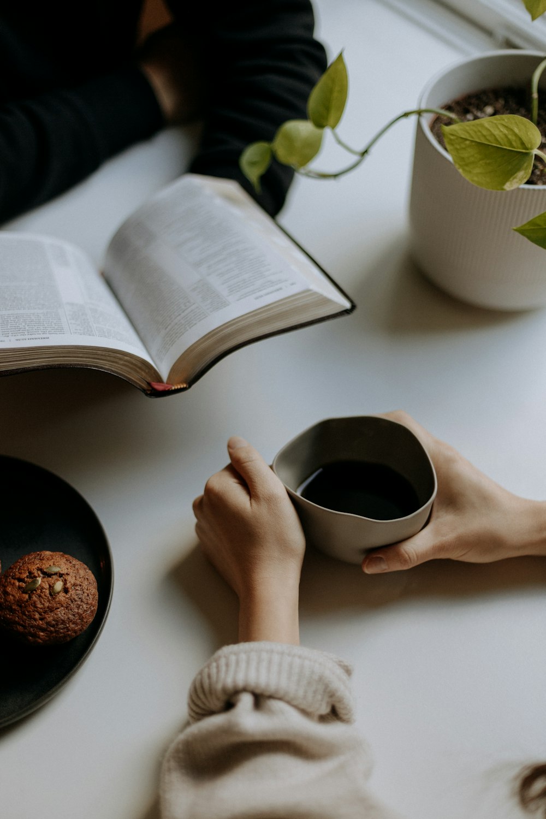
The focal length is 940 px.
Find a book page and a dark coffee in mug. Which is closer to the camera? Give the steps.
Book page: pixel (193, 266), depth ≈ 67.2 cm
Dark coffee in mug: pixel (361, 490), depth ≈ 59.6 cm
Compare the depths: 59.6 < 67.2
Closer to the camera: dark coffee in mug
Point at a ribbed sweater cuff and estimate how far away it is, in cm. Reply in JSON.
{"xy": [273, 680], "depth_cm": 51.2}
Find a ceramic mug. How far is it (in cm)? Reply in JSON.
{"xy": [361, 450], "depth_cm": 60.4}
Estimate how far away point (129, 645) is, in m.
0.57
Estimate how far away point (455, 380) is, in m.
0.69
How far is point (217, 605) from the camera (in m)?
0.59
